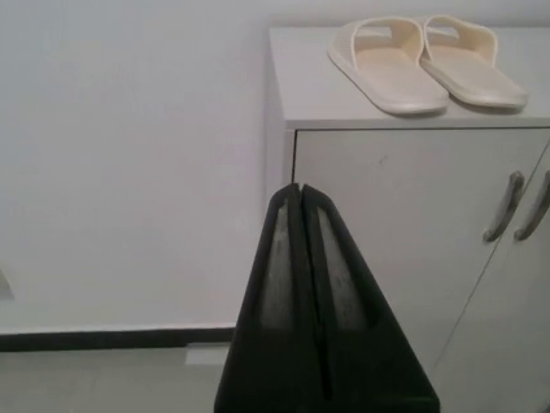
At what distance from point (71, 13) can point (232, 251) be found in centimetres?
40.6

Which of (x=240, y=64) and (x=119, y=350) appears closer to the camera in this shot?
(x=240, y=64)

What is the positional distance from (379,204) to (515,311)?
26.0cm

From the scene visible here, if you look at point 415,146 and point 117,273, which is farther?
point 117,273

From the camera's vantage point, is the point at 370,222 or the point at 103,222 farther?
the point at 103,222

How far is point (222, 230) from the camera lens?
678 mm

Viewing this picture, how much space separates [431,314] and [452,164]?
0.210 metres

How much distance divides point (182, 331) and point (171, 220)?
27.4cm

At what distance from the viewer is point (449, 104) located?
337 mm

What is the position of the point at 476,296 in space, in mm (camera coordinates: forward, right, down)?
(469, 222, 99)

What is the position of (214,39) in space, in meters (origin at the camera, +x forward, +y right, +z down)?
(0.506, -0.073, -0.199)

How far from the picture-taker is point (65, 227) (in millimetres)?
648

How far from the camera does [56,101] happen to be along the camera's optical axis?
53.0 centimetres

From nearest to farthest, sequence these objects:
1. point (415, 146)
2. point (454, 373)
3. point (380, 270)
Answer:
point (415, 146)
point (380, 270)
point (454, 373)

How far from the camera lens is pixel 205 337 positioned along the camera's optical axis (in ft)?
2.740

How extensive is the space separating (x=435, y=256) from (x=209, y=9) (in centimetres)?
36.6

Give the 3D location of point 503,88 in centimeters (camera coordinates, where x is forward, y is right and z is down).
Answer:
(33.5, 17.8, -9.2)

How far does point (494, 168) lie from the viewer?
358mm

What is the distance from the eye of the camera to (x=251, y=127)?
57.3cm

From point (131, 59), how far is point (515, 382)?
27.19 inches

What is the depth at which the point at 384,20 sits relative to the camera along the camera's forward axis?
1.222 feet

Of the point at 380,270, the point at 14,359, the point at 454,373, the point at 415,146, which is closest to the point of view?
the point at 415,146

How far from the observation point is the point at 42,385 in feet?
2.548
